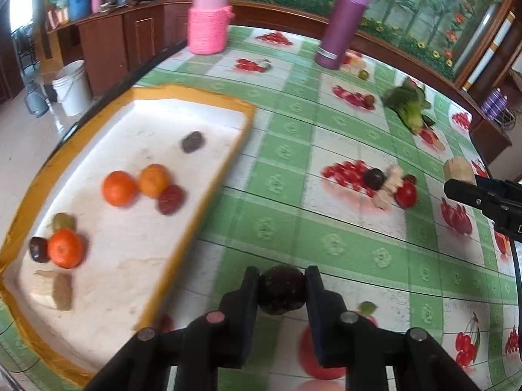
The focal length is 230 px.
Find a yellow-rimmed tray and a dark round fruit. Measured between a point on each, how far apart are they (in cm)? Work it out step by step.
Yellow-rimmed tray: pixel (136, 247), depth ~ 17.0 cm
Dark round fruit: pixel (282, 289), depth ~ 10.6 cm
Difference in the image plane ~ 12.5 cm
Depth difference = 17.0 - 10.6 = 6.4 cm
Distance = sqrt(difference in the image plane**2 + depth difference**2) = sqrt(12.5**2 + 6.4**2) = 14.0 cm
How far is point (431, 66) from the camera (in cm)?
93.6
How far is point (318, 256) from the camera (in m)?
0.209
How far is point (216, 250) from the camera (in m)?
0.189
